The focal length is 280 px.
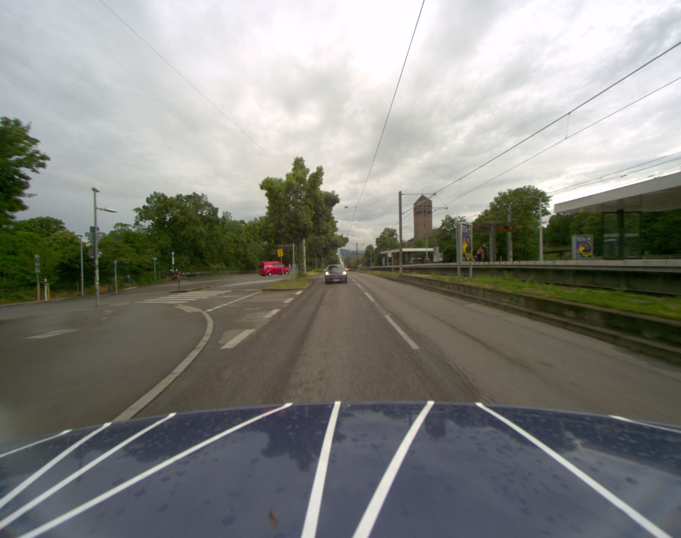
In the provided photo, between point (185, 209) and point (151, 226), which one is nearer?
point (185, 209)

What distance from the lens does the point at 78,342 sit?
252 inches

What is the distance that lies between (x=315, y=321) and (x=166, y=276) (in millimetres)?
36259

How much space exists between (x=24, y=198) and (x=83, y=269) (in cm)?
2457

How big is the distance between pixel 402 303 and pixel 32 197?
13343mm

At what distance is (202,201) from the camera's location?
43.8 meters

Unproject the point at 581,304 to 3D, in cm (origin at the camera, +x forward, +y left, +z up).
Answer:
(616, -532, -77)

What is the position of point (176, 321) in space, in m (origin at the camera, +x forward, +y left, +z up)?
(8.68, 5.20, -1.64)

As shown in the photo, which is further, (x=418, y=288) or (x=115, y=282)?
(x=115, y=282)

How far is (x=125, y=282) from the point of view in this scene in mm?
30779

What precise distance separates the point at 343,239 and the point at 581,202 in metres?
50.2

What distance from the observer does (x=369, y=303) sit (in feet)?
35.2

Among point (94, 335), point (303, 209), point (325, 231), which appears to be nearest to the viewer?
point (94, 335)

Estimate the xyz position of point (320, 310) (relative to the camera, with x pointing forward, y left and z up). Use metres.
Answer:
(9.71, 0.71, -1.46)

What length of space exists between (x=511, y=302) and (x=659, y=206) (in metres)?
9.68

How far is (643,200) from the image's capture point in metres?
10.1

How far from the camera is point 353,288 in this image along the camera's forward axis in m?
17.0

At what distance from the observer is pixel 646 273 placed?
357 inches

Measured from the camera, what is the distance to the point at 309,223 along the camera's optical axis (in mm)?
24016

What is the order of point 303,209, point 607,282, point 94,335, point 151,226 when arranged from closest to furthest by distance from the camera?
1. point 94,335
2. point 607,282
3. point 303,209
4. point 151,226

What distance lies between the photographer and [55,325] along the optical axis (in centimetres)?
867

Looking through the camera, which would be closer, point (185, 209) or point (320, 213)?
point (320, 213)

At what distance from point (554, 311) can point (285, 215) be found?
21041 millimetres
